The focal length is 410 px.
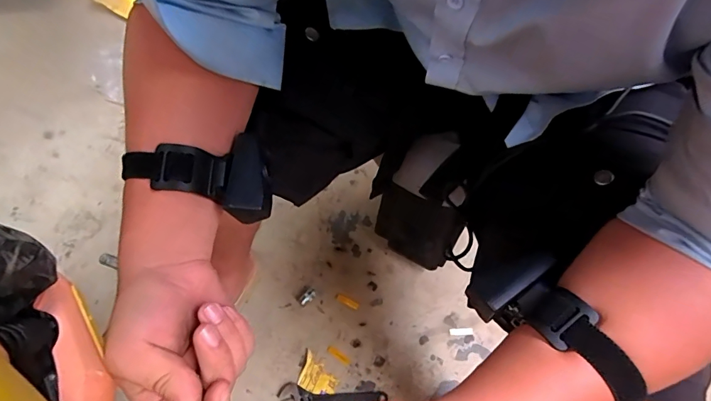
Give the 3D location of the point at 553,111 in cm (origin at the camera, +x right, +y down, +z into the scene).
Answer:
(19.3, -8.6, 39.9)

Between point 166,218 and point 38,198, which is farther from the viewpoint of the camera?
point 38,198

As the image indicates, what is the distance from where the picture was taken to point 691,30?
217 millimetres

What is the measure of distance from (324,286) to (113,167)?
0.623m

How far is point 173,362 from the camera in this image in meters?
0.253

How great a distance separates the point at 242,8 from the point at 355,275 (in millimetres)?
663

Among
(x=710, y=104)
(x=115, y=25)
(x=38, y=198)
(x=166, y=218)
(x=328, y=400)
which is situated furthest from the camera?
(x=115, y=25)

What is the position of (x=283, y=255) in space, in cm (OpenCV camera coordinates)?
(-16.3, 12.5, 93.2)

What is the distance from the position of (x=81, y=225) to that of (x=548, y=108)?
3.317 feet

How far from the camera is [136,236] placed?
29.9cm

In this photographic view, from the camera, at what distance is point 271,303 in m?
0.862

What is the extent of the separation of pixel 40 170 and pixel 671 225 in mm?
1301

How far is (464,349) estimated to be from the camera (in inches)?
32.97

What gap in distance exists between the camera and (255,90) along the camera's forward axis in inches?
14.88

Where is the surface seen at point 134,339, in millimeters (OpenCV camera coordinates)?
(-135, 85, 251)

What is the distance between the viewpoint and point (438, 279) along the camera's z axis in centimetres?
90.8

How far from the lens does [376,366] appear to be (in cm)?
81.0

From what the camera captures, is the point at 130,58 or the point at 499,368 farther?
the point at 130,58

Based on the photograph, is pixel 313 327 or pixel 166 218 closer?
pixel 166 218

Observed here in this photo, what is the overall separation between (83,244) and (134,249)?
0.783m

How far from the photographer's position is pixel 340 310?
0.869m

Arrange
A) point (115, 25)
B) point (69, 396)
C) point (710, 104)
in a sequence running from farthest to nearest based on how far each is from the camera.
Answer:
point (115, 25) > point (69, 396) > point (710, 104)

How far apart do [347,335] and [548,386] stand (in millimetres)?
622
